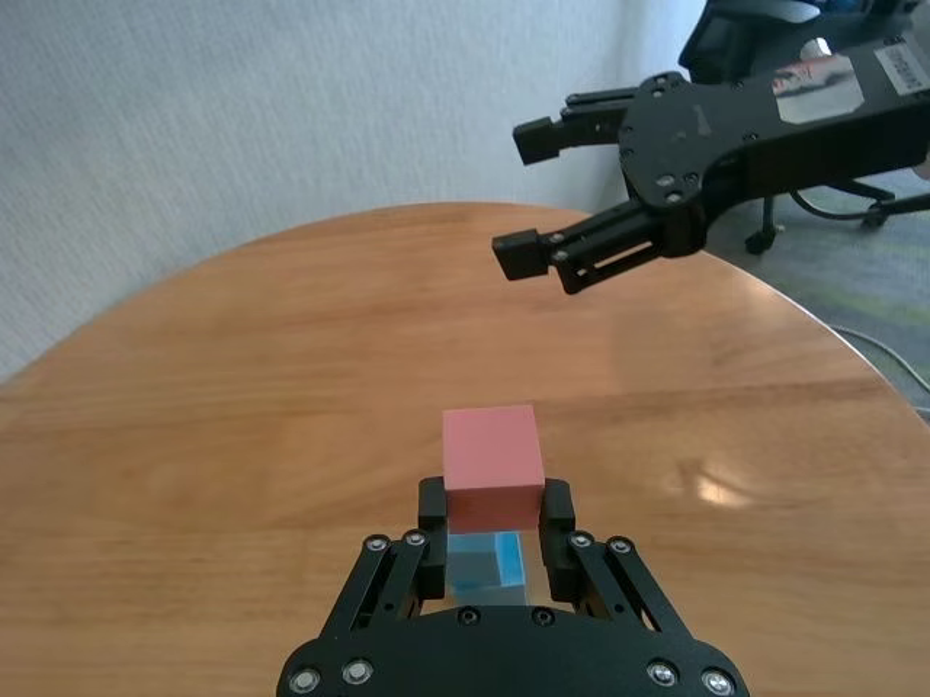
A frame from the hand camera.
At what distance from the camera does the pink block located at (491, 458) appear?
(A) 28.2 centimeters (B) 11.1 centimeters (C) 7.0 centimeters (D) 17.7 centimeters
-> (D)
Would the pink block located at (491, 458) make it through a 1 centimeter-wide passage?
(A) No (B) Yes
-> (A)
